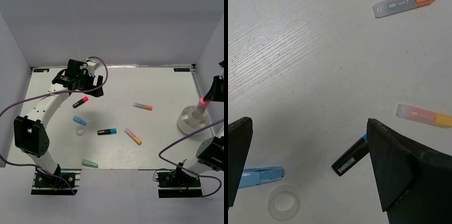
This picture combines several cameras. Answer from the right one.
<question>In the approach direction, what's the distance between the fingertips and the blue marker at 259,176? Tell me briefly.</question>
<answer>Still 28 millimeters.</answer>
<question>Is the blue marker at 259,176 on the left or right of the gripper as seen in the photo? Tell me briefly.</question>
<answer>From what I can see, left.</answer>
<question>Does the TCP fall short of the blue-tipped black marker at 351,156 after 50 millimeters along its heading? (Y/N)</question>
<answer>Y.</answer>
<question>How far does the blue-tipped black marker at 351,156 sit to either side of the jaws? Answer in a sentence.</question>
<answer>I'd say 64 millimeters to the right.</answer>
